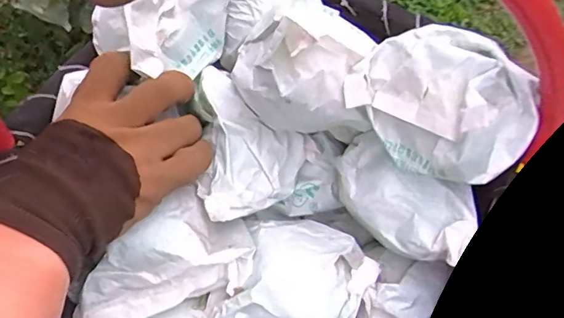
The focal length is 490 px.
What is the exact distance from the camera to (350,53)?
319 millimetres

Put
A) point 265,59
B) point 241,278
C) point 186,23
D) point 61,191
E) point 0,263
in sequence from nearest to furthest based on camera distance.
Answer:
point 0,263
point 61,191
point 265,59
point 241,278
point 186,23

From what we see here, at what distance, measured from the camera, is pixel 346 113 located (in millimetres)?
324

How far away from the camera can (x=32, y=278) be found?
24.6cm

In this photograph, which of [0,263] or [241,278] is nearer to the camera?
[0,263]

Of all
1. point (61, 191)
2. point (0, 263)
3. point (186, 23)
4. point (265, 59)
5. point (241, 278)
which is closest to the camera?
point (0, 263)

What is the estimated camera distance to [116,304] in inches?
12.87

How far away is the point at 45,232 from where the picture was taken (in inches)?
10.26

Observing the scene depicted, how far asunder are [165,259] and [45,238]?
0.269ft

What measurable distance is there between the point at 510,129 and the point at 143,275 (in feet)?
0.820

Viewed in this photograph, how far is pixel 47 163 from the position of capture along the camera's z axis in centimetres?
28.0

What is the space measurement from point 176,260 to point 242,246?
0.148 feet

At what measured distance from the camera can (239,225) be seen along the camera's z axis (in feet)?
1.172

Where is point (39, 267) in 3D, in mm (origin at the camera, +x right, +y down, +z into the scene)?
(-125, 55, 250)

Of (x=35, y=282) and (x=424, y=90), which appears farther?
(x=424, y=90)

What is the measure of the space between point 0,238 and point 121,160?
76 millimetres

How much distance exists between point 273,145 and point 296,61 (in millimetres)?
78

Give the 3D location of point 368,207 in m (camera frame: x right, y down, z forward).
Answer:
(0.061, 0.034, 0.344)

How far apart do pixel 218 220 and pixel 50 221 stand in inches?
4.27

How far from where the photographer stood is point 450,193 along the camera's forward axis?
0.330m

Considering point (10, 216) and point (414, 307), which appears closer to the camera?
point (10, 216)

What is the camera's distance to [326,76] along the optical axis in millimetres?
317

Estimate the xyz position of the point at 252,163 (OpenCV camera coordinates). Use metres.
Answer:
(-0.021, 0.003, 0.353)
